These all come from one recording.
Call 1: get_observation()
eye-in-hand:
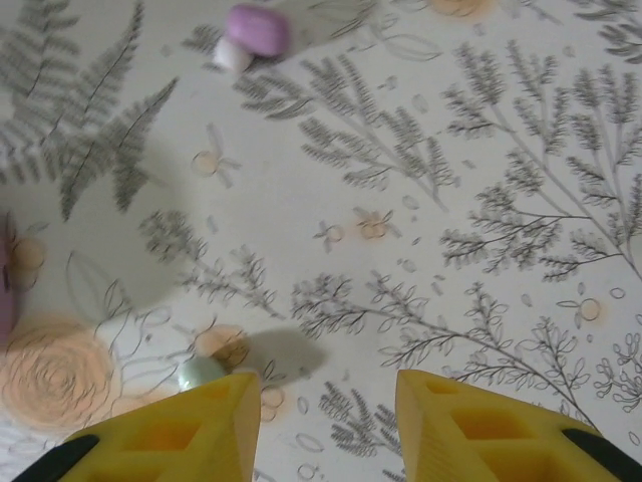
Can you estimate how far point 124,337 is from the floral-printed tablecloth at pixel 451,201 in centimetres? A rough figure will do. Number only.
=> 13
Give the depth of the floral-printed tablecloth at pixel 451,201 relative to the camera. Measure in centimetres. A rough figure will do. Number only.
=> 15
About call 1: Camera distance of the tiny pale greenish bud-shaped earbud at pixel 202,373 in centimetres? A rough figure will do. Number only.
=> 13
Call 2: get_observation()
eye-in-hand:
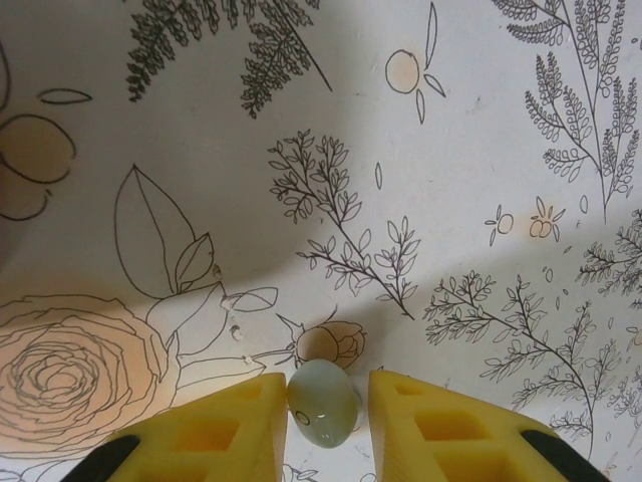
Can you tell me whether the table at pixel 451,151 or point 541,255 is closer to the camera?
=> table at pixel 451,151
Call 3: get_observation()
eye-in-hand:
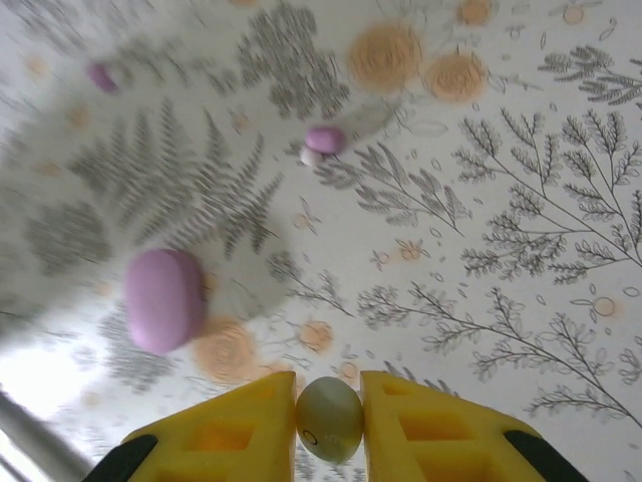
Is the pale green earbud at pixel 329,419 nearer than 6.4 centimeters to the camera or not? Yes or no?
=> No
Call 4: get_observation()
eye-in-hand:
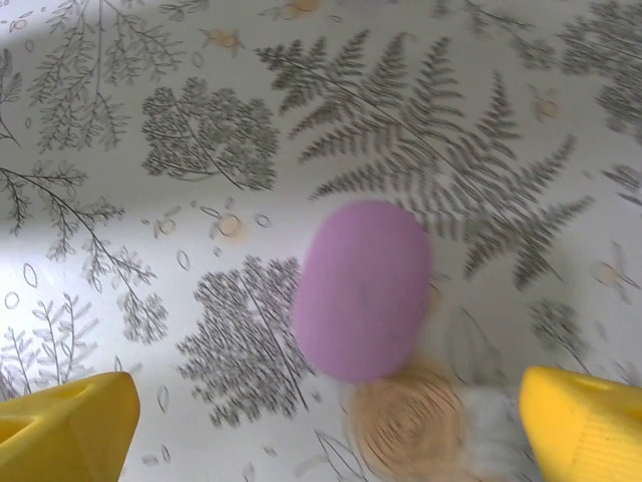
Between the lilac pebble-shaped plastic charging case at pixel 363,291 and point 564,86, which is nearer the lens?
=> lilac pebble-shaped plastic charging case at pixel 363,291
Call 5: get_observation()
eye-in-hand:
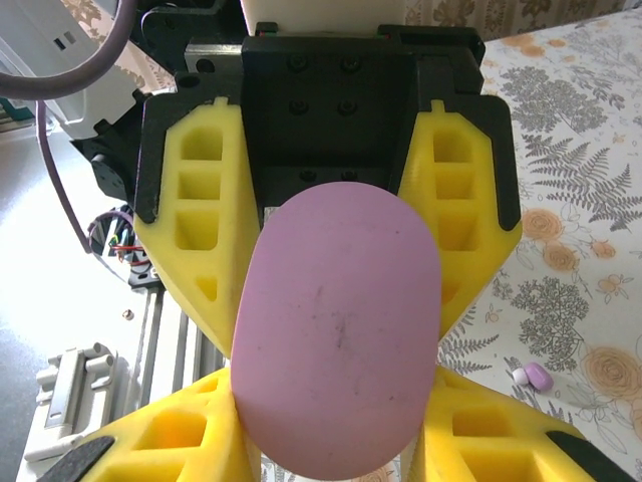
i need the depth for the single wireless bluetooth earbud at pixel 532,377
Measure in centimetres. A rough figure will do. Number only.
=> 29
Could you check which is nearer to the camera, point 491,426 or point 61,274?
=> point 491,426
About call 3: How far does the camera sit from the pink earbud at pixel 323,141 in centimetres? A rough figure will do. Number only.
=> 21
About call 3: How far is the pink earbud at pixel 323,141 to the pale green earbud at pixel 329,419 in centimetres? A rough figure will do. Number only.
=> 16
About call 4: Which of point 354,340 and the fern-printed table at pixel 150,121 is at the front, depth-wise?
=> point 354,340
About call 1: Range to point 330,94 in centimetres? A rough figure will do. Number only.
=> 14
